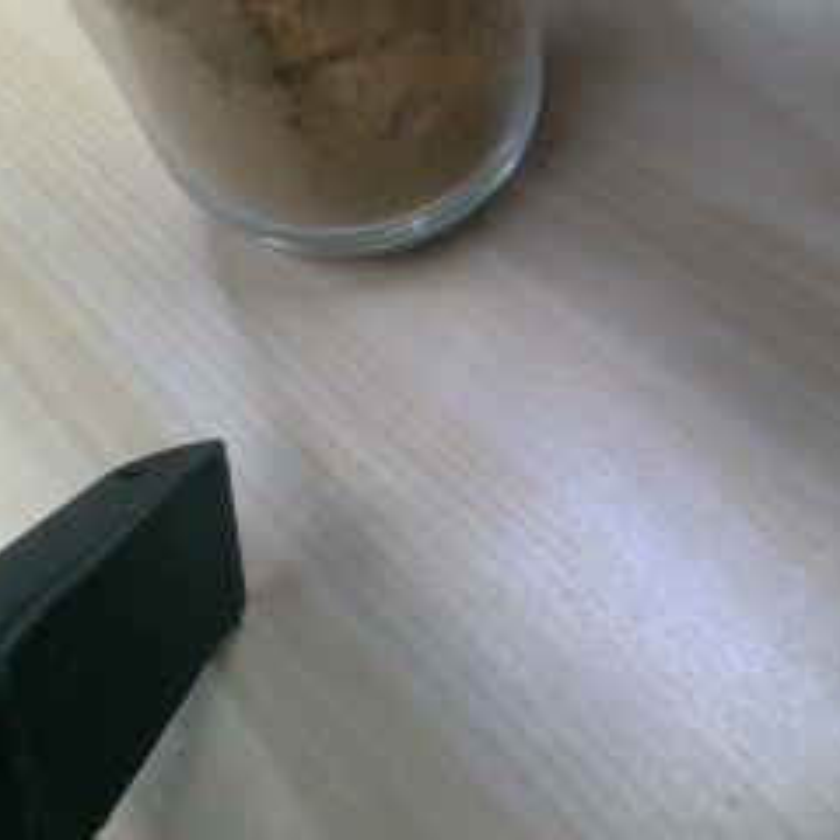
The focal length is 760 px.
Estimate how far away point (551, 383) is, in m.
0.148
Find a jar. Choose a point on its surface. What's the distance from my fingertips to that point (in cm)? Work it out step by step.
Where the fingertips would meet: pixel (597, 478), depth ≈ 11.2 cm
Jar: pixel (334, 113), depth ≈ 12.5 cm
Ahead = object depth - fingertip depth = 12.5 - 11.2 = 1.3 cm
Right of the fingertips ≈ -4.2 cm
Down from the fingertips ≈ -5.9 cm
Total distance = √(ahead² + right² + down²) = √(1.3² + (-4.2)² + (-5.9)²) = 7.4 cm
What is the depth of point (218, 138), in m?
0.130
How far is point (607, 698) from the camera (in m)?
0.124
